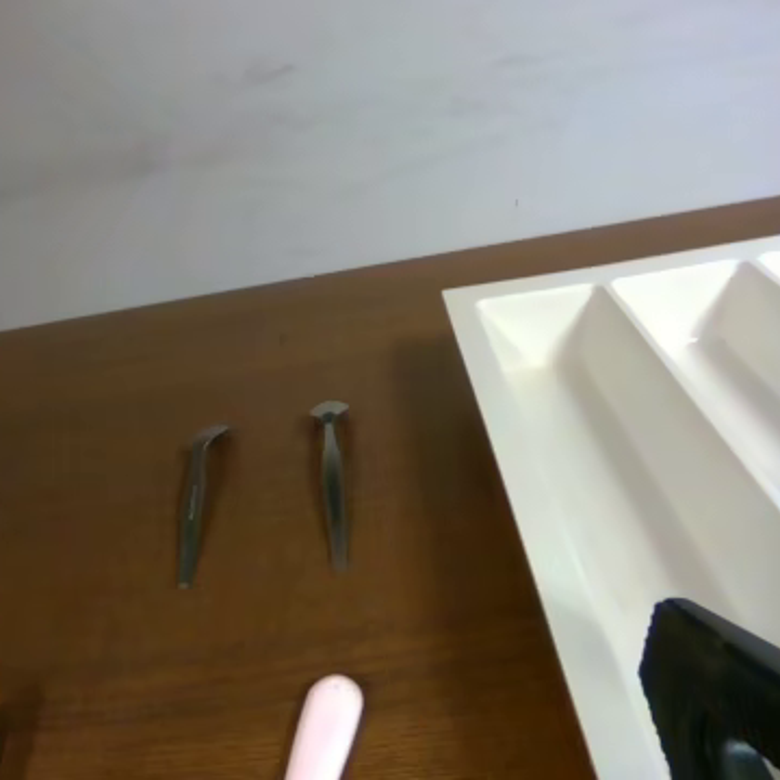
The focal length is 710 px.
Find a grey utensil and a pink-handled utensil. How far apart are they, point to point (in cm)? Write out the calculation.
Grey utensil: at (191, 523), depth ≈ 36.9 cm
Pink-handled utensil: at (330, 713), depth ≈ 25.7 cm
Gap across the image ≈ 8.6 cm
Depth gap = 36.9 - 25.7 = 11.2 cm
Straight-line distance = √(gap across the image² + depth gap²) = √(8.6² + 11.2²) = 14.1 cm
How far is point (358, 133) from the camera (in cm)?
55.9
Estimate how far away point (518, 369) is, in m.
0.429
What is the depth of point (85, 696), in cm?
29.1
